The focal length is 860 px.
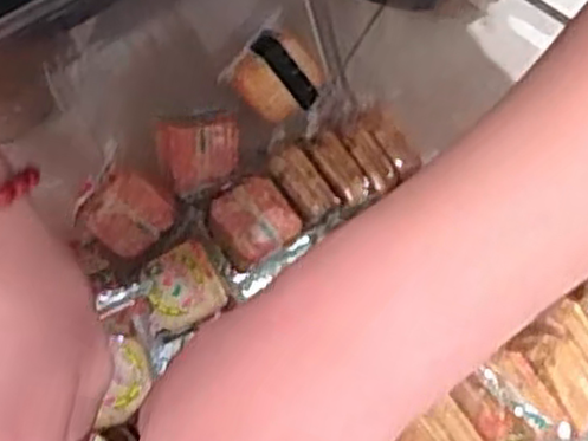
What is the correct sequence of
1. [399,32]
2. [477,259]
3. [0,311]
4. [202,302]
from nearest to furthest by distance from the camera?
[477,259] → [0,311] → [202,302] → [399,32]

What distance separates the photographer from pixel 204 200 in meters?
0.46

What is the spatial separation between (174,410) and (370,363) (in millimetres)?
67

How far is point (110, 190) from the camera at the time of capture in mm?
429

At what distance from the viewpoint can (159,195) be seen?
438mm

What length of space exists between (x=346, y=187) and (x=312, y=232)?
29 mm

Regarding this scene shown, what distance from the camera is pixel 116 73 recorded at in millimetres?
494

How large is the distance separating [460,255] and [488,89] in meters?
0.30

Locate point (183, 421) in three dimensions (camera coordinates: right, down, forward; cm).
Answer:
(-3.5, 6.3, 27.3)

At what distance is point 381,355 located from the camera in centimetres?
25.2

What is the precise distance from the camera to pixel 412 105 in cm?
48.5

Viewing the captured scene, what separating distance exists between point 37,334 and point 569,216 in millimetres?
169

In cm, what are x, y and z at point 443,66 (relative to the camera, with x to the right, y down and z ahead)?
(8.4, -8.9, 51.0)

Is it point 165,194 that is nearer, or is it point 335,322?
point 335,322

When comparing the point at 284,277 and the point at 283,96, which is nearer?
the point at 284,277

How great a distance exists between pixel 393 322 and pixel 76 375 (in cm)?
11.1

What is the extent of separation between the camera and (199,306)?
0.43m

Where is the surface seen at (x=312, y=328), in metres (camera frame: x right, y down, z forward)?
(0.005, 0.031, 0.255)

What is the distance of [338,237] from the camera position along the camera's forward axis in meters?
0.26

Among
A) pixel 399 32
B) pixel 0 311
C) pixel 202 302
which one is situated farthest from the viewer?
pixel 399 32

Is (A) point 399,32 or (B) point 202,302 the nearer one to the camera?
(B) point 202,302

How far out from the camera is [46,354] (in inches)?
11.21

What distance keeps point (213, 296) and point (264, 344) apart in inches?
6.90
